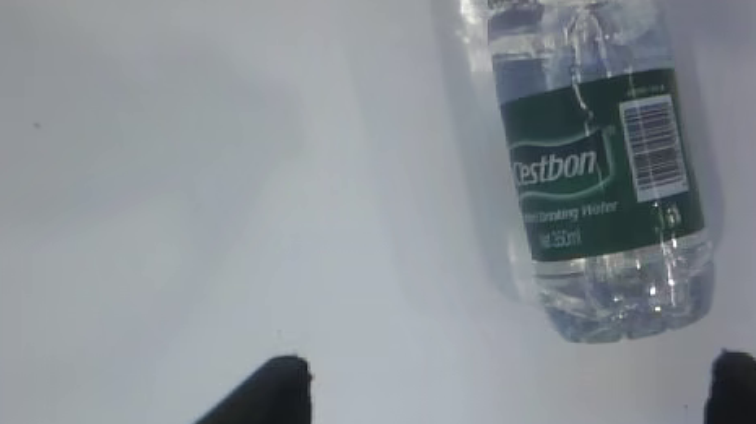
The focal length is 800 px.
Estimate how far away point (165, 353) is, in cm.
31.4
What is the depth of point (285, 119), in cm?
30.8
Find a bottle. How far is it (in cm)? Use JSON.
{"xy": [620, 247], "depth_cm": 25.7}
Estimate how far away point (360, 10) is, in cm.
30.5
